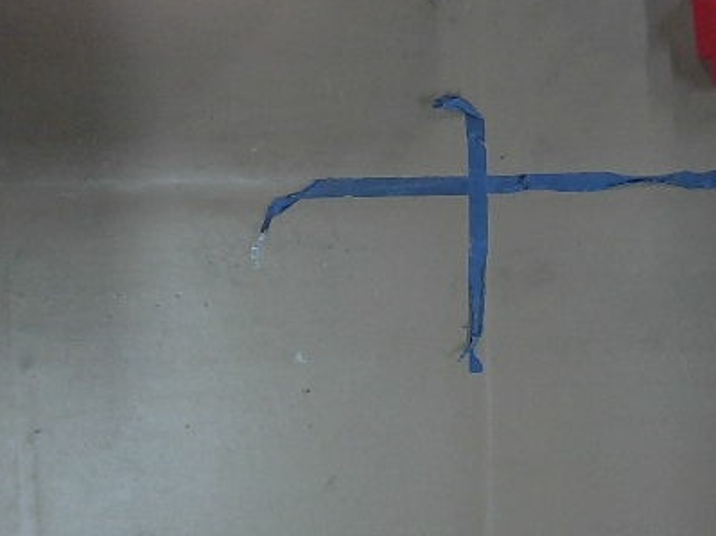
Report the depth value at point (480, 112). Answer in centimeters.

It's roughly 44.4 centimeters from the lens.

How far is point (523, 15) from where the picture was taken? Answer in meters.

Point (523, 15) sits about 0.441 meters away.

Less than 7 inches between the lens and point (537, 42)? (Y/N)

N

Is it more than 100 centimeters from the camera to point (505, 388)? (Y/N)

N

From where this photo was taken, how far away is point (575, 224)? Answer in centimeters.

The camera is 44.5 centimeters from point (575, 224).

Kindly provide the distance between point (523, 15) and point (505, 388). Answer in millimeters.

roughly 200 millimeters

